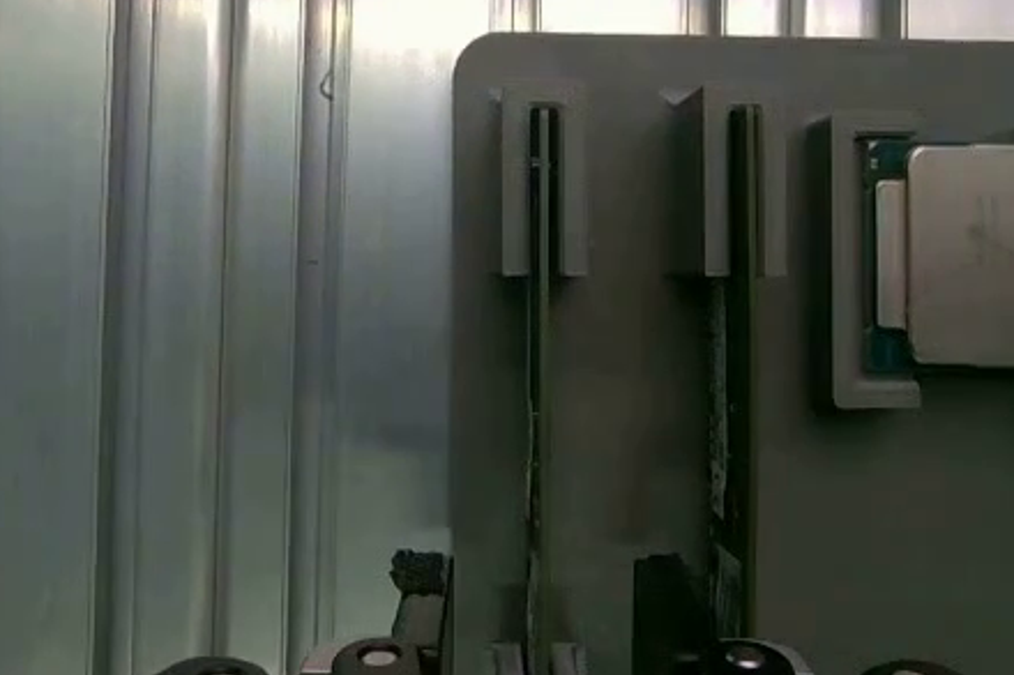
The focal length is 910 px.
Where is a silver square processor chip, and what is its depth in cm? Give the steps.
Position in the image: (1001, 215)
Opposite edges: (1003, 146), (1003, 365)
Span in pixels = 365 - 146 = 219 px
Physical span ≈ 4.2 cm
Depth = focal length × physical span / span in pixels = 910 × 4.2 / 219 = 17.5 cm
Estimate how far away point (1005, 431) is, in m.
0.186
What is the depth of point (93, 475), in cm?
18.6
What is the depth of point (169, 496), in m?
0.187
